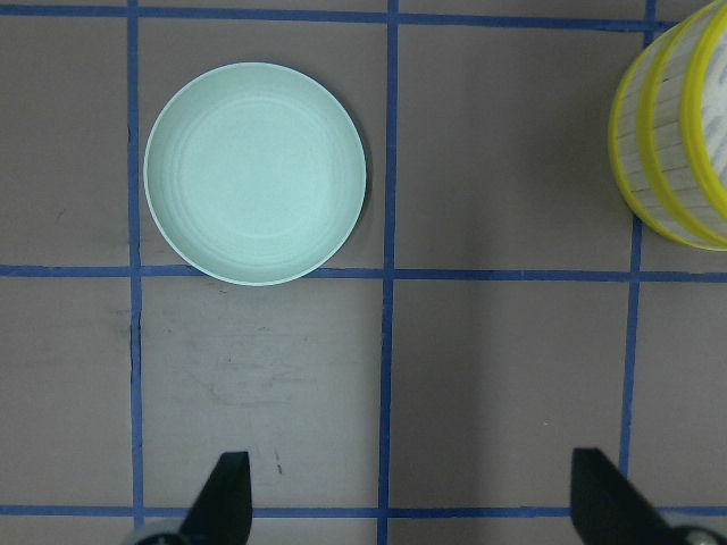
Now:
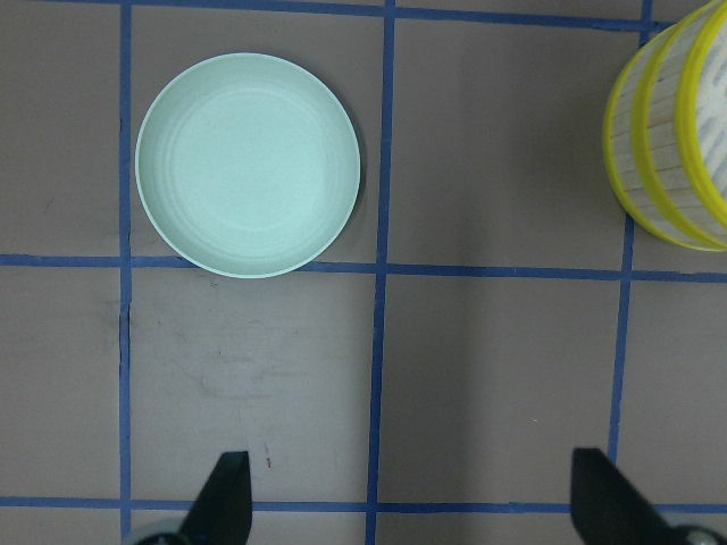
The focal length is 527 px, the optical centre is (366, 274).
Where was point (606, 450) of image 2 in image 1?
[615, 452]
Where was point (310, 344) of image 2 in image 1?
[319, 350]
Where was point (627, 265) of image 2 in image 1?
[636, 266]
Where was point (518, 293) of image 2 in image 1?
[526, 296]
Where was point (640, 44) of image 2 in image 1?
[644, 45]
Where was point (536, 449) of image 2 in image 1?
[547, 452]
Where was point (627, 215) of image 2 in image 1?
[635, 216]
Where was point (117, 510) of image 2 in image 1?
[130, 518]
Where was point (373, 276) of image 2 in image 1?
[380, 281]
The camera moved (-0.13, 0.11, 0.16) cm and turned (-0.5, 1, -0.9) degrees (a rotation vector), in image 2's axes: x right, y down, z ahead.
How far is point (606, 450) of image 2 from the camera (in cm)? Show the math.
In image 1: (615, 452)
Lens distortion: small
With the camera's turn undone = (615, 452) rotated by (0.5, -1, 0.9) degrees = (600, 449)
Parallax in x = 600 - 606 = -6 px, too small to triangulate
Depth by eye ~ 53.2 cm
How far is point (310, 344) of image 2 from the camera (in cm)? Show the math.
In image 1: (319, 350)
Lens distortion: small
With the camera's turn undone = (319, 350) rotated by (0.5, -1, 0.9) degrees = (309, 345)
Parallax in x = 309 - 310 = -1 px, too small to triangulate
Depth by eye ~ 51.1 cm
